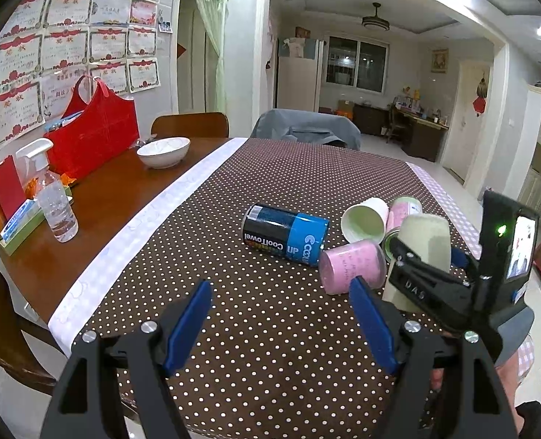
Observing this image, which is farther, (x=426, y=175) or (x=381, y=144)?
(x=381, y=144)

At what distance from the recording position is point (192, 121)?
0.950m

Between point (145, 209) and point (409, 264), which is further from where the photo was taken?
point (145, 209)

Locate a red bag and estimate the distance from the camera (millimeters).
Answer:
(94, 134), 573 millimeters

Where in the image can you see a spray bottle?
[53,204]

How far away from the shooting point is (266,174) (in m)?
0.541

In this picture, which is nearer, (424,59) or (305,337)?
(305,337)

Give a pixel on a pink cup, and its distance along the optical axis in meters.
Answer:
(352,266), 0.238 meters

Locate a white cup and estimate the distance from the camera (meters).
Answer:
[365,224], 0.334 meters

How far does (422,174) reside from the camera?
2.109 ft

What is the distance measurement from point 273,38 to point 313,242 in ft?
10.887

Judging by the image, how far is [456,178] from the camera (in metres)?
2.726

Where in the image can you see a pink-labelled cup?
[405,211]

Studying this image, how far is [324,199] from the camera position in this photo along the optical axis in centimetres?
45.2

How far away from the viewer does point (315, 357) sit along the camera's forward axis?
0.637ft

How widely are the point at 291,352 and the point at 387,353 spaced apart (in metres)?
0.163

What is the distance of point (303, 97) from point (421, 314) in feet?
12.562

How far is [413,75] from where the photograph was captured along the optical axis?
11.135 ft

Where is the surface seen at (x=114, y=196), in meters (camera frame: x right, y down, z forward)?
(-0.378, -0.056, 0.452)

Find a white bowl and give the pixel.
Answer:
(163, 151)

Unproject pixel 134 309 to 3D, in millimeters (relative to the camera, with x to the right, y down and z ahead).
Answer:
(-168, 110, 226)

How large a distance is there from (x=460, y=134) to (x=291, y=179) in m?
4.031

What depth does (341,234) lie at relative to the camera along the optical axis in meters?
0.362
